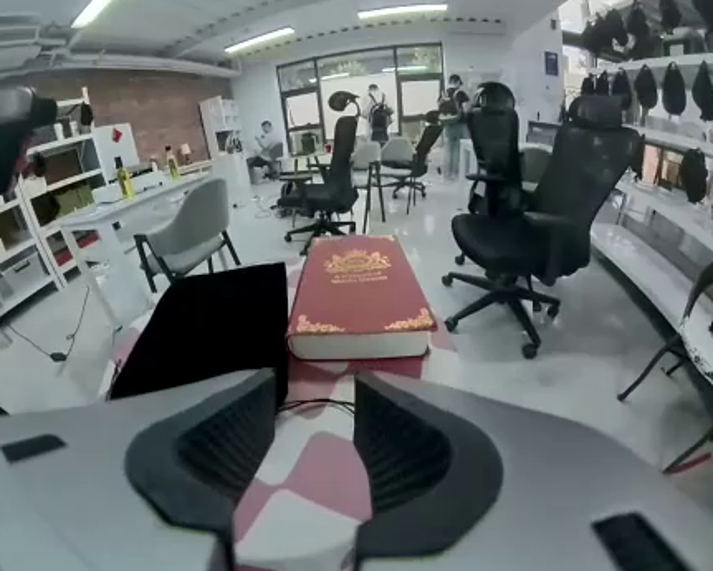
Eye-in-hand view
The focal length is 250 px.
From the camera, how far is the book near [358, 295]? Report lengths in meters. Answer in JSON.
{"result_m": 0.34}
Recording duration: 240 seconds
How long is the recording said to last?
240 seconds
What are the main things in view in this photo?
A thick book, a flat black item, a checkered cloth, gripper jaws, chairs, shelves, tables and a few people are in view.
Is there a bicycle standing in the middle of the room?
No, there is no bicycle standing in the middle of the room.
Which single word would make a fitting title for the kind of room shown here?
Workshop
